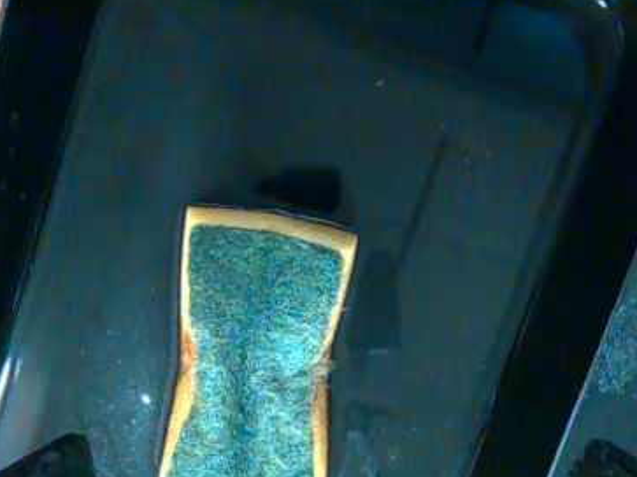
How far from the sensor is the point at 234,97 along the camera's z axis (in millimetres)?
194

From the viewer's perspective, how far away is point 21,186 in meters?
0.18

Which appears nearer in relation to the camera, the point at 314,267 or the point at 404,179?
the point at 314,267

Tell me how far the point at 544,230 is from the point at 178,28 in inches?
5.66

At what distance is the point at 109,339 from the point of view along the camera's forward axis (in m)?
0.20

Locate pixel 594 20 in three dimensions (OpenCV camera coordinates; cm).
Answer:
(9.6, -7.6, 19.7)

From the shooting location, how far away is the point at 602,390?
205mm

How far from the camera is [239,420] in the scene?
0.582 feet

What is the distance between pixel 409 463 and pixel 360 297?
0.07 metres

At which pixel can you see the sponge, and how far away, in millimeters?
(257,358), 174 millimeters

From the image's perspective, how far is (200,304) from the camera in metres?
0.17

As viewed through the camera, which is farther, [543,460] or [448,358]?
[448,358]

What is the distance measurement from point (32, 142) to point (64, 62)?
0.03m

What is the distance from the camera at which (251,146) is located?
0.20 m

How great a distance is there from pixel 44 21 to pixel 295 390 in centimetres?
13.3

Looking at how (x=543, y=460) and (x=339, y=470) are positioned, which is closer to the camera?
(x=543, y=460)

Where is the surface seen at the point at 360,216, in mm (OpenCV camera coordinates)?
(15, -7, 199)

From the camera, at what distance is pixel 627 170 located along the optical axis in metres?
0.18
